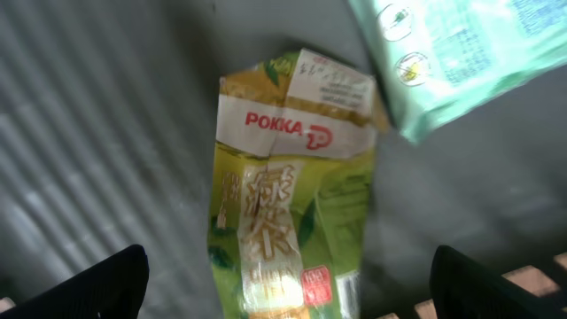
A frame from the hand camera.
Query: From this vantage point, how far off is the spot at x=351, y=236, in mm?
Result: 129 millimeters
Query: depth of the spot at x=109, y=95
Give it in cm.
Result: 13.2 centimeters
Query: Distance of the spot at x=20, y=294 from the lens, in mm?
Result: 146 millimeters
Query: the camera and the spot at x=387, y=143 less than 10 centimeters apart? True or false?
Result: False
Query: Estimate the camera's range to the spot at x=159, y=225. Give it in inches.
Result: 6.0 inches
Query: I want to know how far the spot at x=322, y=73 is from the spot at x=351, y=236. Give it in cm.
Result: 7.2 centimeters
